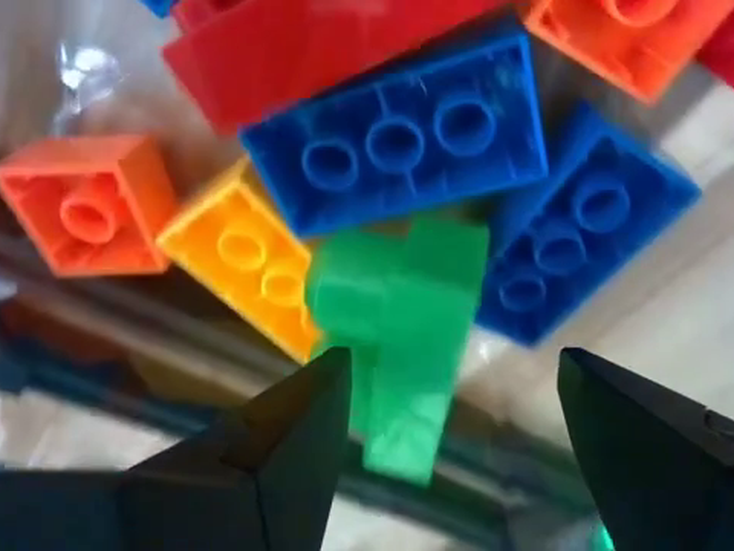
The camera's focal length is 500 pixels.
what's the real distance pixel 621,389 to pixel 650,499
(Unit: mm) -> 17 mm.
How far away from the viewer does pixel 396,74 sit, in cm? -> 10.0 cm.
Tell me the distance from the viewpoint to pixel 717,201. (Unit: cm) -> 14.0 cm.
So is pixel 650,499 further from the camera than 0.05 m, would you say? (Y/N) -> Y.
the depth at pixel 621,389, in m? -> 0.078 m.
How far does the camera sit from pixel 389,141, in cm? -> 11.3 cm.
